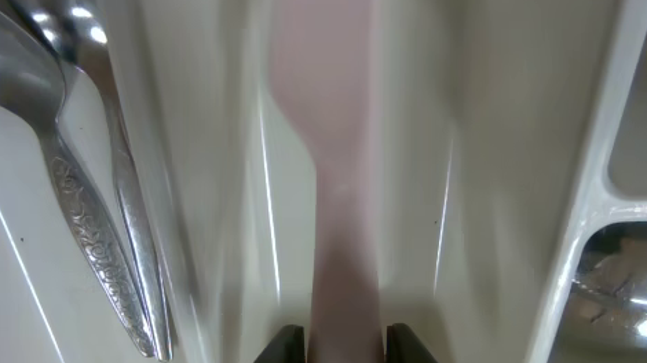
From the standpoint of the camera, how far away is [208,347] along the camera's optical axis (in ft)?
0.536

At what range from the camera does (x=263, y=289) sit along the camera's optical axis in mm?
152

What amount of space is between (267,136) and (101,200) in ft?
0.179

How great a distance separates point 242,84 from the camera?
0.398 ft

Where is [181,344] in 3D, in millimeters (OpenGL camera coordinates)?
(-51, -59, -163)

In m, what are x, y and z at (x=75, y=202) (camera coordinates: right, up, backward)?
(-0.074, -0.006, -0.138)

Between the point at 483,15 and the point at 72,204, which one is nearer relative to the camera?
the point at 483,15

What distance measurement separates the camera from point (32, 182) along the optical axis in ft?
0.443

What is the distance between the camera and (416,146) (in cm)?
12.8

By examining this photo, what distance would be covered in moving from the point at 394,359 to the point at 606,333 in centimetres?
11.5

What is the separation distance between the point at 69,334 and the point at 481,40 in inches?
6.52

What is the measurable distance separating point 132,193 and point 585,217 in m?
0.120

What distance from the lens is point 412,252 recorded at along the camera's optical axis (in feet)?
0.473

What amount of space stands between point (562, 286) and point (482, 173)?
39mm

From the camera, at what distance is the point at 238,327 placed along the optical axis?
0.159 meters

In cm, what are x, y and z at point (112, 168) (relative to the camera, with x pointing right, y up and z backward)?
(-6.1, 0.4, -13.2)

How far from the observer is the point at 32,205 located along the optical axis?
0.455 feet

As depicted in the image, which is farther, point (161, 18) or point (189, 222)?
point (189, 222)

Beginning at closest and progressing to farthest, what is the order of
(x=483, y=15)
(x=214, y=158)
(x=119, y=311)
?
(x=483, y=15) < (x=214, y=158) < (x=119, y=311)

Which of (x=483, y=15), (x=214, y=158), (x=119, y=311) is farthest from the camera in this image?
(x=119, y=311)

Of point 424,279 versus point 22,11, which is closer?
point 22,11

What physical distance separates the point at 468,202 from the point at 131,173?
0.325ft

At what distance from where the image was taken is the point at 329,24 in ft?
0.375
